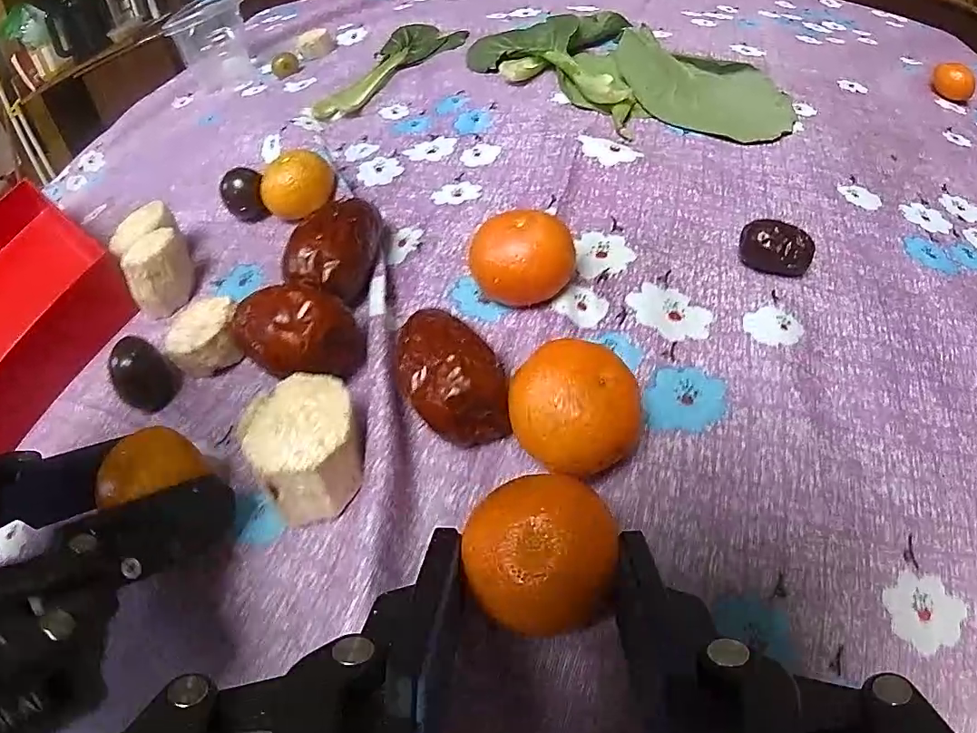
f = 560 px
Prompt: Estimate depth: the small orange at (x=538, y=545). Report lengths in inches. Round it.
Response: It's roughly 4 in from the lens.

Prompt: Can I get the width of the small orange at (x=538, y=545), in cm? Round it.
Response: Approximately 3 cm.

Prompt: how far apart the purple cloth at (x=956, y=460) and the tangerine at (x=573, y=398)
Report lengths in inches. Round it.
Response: That's roughly 5 in.

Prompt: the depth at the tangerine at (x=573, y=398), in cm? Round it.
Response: It's 13 cm away.

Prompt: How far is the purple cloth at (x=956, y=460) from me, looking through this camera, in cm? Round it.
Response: It's roughly 13 cm from the lens.

